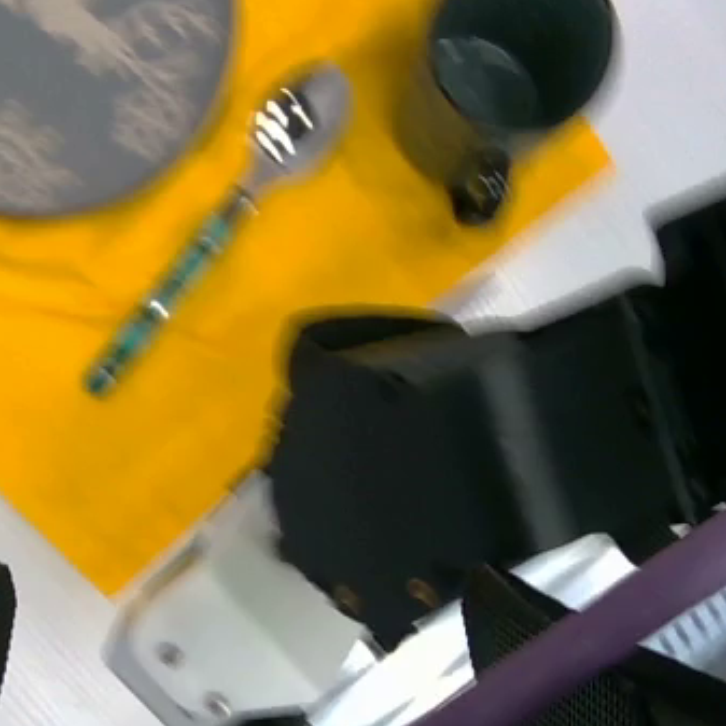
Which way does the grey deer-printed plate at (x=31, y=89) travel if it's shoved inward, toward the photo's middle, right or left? Right
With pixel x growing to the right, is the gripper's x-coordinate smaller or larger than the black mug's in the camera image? Smaller
